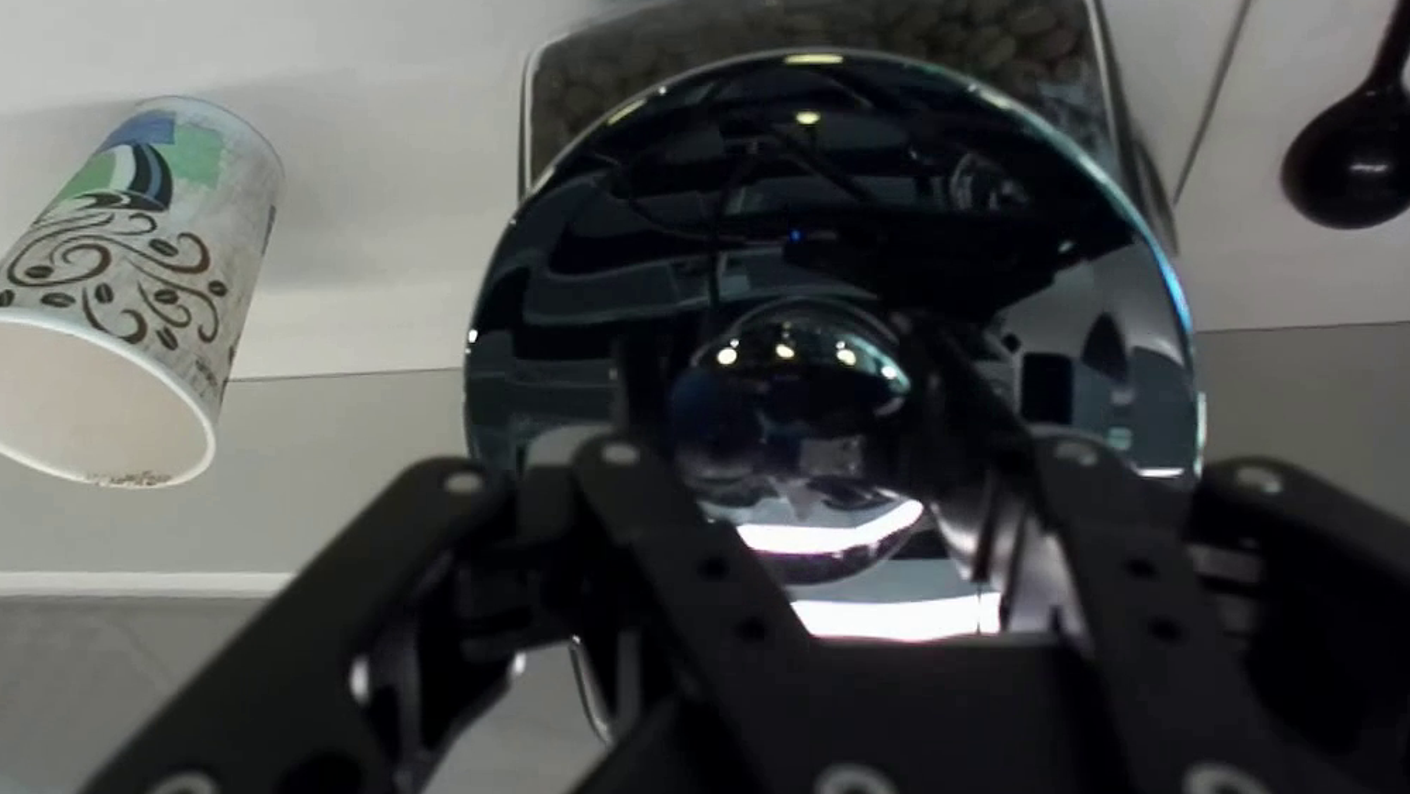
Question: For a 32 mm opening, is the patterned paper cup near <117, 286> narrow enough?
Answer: No

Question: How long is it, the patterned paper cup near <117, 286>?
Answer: Roughly 130 mm at its longest.

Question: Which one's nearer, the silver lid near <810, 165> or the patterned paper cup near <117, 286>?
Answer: I'd say the silver lid.

